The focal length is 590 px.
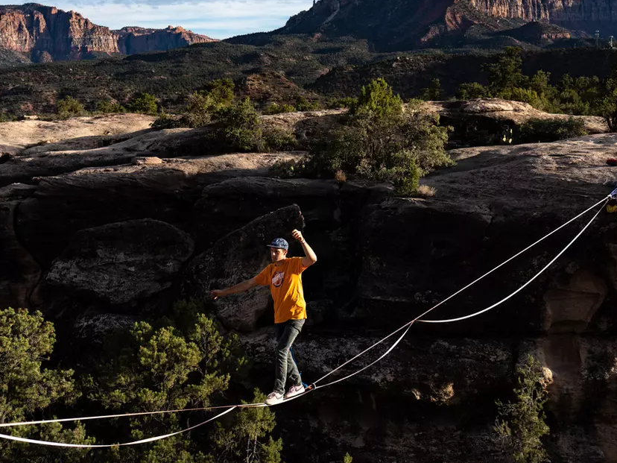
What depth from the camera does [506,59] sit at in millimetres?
55774

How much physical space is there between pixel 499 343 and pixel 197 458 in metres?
8.08

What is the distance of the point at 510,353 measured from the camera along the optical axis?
1504 cm

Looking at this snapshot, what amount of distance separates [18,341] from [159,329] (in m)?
3.97

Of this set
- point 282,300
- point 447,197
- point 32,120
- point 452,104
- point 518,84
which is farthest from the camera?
point 518,84

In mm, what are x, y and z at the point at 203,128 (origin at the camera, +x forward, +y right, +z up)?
(26868, -4816, 4694)

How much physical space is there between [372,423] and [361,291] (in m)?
3.45

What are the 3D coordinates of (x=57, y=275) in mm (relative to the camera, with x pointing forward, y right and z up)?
(20492, -8757, -1535)

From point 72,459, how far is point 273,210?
370 inches

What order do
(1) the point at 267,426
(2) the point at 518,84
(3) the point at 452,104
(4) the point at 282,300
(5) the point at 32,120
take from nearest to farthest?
1. (4) the point at 282,300
2. (1) the point at 267,426
3. (3) the point at 452,104
4. (5) the point at 32,120
5. (2) the point at 518,84

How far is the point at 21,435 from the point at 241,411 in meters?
5.65

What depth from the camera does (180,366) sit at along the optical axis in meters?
14.3

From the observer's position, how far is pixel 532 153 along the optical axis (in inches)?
738

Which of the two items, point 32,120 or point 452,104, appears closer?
point 452,104

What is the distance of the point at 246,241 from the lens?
18.0 metres

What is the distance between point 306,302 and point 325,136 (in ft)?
31.6

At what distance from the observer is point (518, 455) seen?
1308 cm

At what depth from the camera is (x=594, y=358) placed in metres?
14.7

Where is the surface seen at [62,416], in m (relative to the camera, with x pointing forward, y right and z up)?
(16.29, -6.83, -5.14)

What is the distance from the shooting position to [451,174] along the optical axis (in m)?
19.0

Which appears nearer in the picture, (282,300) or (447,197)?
(282,300)

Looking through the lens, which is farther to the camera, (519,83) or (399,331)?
(519,83)

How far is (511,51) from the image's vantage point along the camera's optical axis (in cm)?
5807
